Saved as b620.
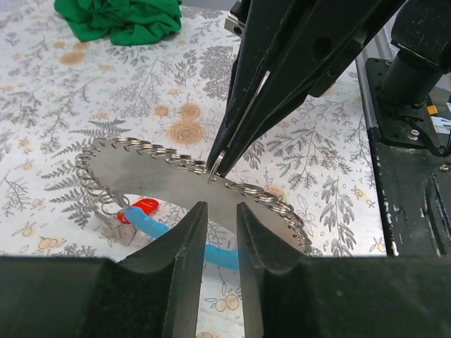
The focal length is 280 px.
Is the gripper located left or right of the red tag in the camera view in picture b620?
right
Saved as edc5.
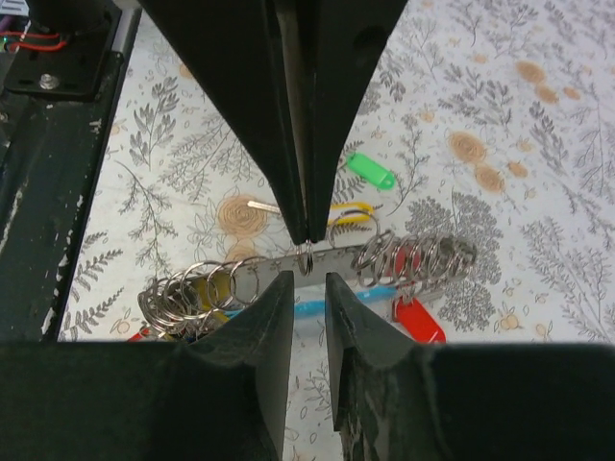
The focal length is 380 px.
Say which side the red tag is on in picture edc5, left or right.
right
